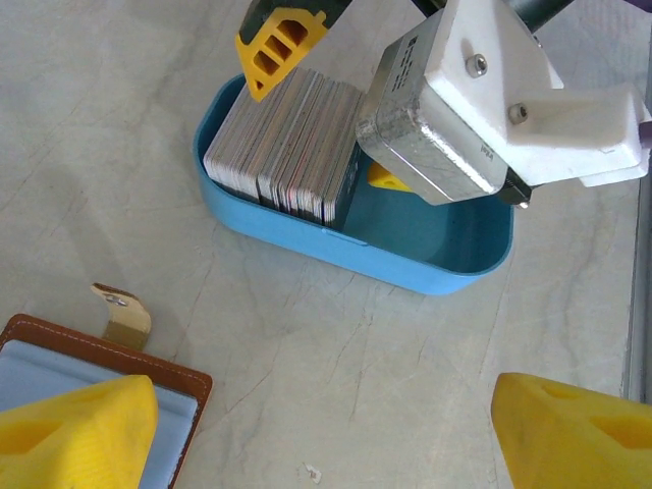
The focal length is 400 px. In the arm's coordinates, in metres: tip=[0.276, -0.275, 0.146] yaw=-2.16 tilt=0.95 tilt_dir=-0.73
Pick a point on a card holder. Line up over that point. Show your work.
Card holder: at (93, 357)
Where the gripper would land: (275, 427)
Error right in the picture ≈ -0.092 m
Error up in the picture ≈ 0.030 m
Picture right, in the arm's axes = (cos(yaw), sin(yaw)) = (cos(-2.16), sin(-2.16)) = (-0.556, -0.831)
Picture up, in the arm's axes = (-sin(yaw), cos(yaw)) = (0.831, -0.556)
Move = error right × picture right + error up × picture up = -0.092 × (-0.556, -0.831) + 0.030 × (0.831, -0.556) = (0.076, 0.060) m
New position = tip + move = (0.276, -0.275) + (0.076, 0.060) = (0.352, -0.215) m
Distance to move = √(0.076² + 0.060²) = 0.097 m
Lined up before moving (within 0.02 m)? 0.097 ≥ 0.02, so no
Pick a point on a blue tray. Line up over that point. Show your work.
Blue tray: at (307, 239)
Where the gripper would land: (275, 427)
Error right in the picture ≈ 0.010 m
Error up in the picture ≈ 0.093 m
Picture right, in the arm's axes = (cos(yaw), sin(yaw)) = (cos(-2.16), sin(-2.16)) = (-0.556, -0.831)
Picture up, in the arm's axes = (-sin(yaw), cos(yaw)) = (0.831, -0.556)
Move = error right × picture right + error up × picture up = 0.010 × (-0.556, -0.831) + 0.093 × (0.831, -0.556) = (0.072, -0.060) m
New position = tip + move = (0.276, -0.275) + (0.072, -0.060) = (0.348, -0.335) m
Distance to move = √(0.072² + (-0.060)²) = 0.094 m
Lined up before moving (within 0.02 m)? 0.094 ≥ 0.02, so no
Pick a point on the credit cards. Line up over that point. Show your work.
Credit cards: at (286, 143)
Where the gripper would land: (275, 427)
Error right in the picture ≈ -0.006 m, ignoring height (the point only appears right of the landing spot because of the viewpoint)
Error up in the picture ≈ 0.132 m
Picture right, in the arm's axes = (cos(yaw), sin(yaw)) = (cos(-2.16), sin(-2.16)) = (-0.556, -0.831)
Picture up, in the arm's axes = (-sin(yaw), cos(yaw)) = (0.831, -0.556)
Move = error right × picture right + error up × picture up = -0.006 × (-0.556, -0.831) + 0.132 × (0.831, -0.556) = (0.113, -0.068) m
New position = tip + move = (0.276, -0.275) + (0.113, -0.068) = (0.389, -0.343) m
Distance to move = √(0.113² + (-0.068)²) = 0.132 m
Lined up before moving (within 0.02 m)? 0.132 ≥ 0.02, so no
